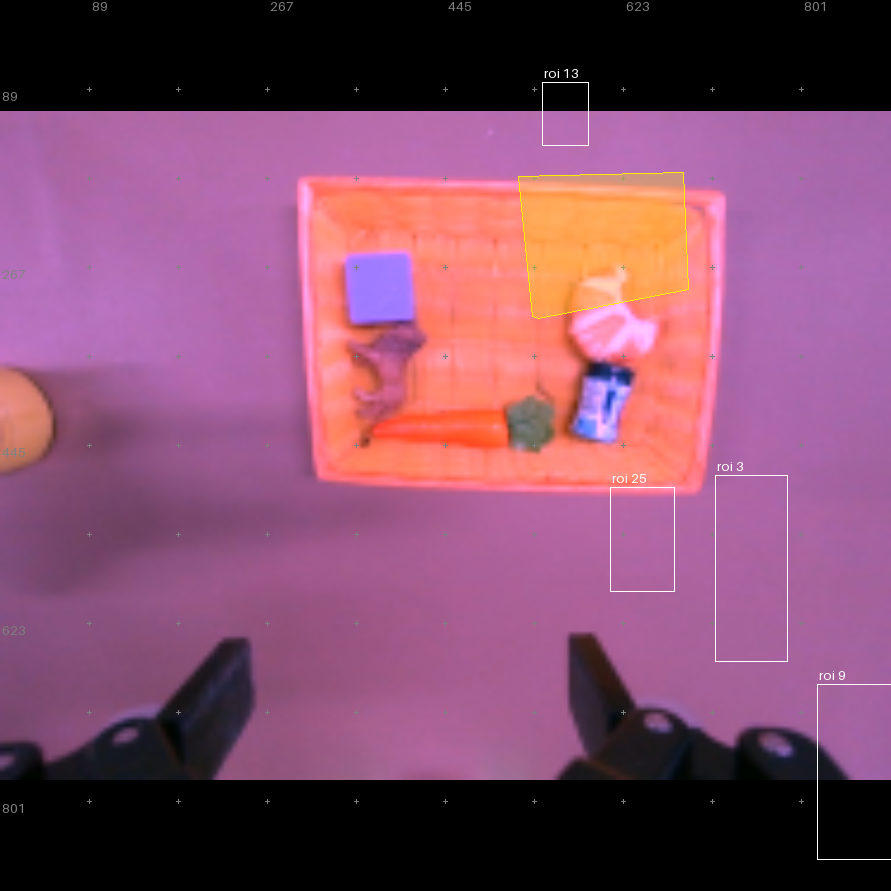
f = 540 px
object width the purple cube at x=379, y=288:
6 cm
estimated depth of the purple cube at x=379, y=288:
50 cm
